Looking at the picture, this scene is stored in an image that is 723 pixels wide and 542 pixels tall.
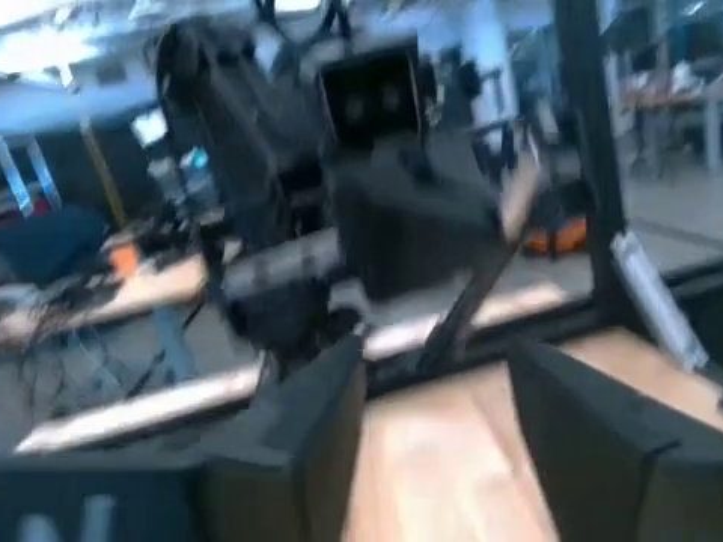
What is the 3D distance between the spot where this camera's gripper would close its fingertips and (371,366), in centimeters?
45.5

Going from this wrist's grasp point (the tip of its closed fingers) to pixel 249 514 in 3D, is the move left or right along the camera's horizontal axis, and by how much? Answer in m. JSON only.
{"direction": "left", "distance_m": 0.028}

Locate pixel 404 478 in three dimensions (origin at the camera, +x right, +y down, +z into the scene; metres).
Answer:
(0.035, 0.169, 0.395)

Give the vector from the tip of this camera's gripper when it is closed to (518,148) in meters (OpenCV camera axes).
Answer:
(0.058, -0.079, 0.123)

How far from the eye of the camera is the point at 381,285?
193 millimetres

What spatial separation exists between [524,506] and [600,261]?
29.6 cm

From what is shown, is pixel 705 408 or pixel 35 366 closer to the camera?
pixel 705 408

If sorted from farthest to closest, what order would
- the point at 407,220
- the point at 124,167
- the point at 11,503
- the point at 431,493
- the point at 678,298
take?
the point at 124,167
the point at 678,298
the point at 431,493
the point at 407,220
the point at 11,503

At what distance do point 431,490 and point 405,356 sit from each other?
19.3 cm

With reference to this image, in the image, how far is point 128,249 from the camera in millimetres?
2133

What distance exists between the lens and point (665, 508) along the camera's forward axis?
2.08 inches

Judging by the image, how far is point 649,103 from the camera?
418.5 cm

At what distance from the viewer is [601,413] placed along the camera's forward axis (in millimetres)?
67

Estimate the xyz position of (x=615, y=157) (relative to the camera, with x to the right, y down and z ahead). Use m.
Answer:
(0.265, -0.119, 0.492)

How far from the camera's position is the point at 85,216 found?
3098mm

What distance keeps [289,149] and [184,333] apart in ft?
6.391

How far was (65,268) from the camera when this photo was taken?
9.352ft

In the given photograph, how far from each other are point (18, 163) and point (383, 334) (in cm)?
407.4

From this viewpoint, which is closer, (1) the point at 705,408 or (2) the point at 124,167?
(1) the point at 705,408

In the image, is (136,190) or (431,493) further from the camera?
(136,190)

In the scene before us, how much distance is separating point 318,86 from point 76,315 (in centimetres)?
173.6

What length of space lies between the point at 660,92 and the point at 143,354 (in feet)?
14.862

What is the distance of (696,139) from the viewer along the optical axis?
4021mm

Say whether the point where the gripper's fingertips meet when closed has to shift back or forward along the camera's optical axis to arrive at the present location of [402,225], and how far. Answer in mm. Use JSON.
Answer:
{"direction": "forward", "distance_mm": 77}

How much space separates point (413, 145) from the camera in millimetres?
209

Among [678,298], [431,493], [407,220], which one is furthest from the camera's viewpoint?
[678,298]

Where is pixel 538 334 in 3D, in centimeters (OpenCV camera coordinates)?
(20.0, 7.2, 53.7)
